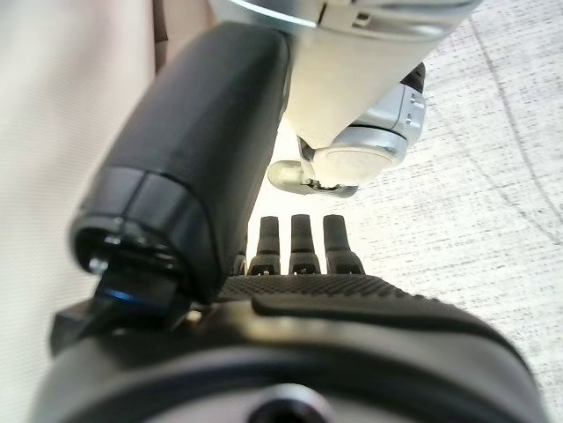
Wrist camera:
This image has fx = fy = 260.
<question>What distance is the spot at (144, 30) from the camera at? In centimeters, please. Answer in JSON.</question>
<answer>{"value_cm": 40.6}</answer>
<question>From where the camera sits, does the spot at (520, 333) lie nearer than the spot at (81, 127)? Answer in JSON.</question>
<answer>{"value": false}</answer>
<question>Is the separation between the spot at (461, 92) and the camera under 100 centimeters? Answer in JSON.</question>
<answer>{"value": true}</answer>
